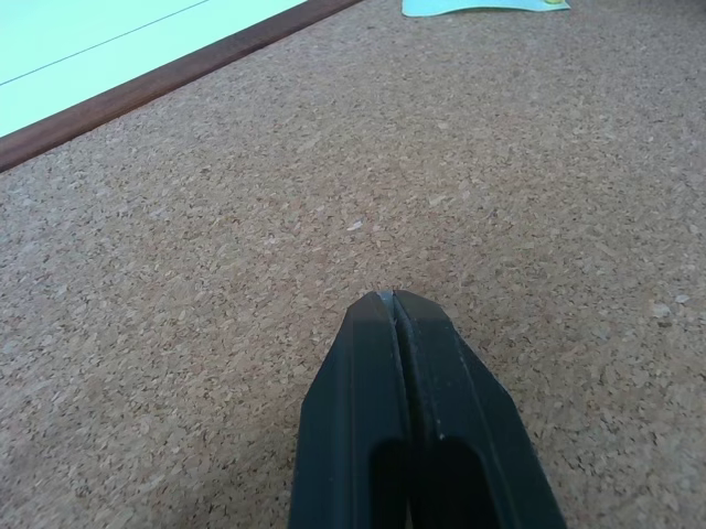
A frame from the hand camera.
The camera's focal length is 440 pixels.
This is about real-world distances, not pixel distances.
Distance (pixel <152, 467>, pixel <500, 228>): 10.1 cm
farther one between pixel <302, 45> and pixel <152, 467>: Pixel <302, 45>
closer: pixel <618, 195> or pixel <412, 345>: Pixel <412, 345>
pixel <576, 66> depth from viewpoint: 16.4 cm
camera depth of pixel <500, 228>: 11.9 cm
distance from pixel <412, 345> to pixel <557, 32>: 17.0 cm
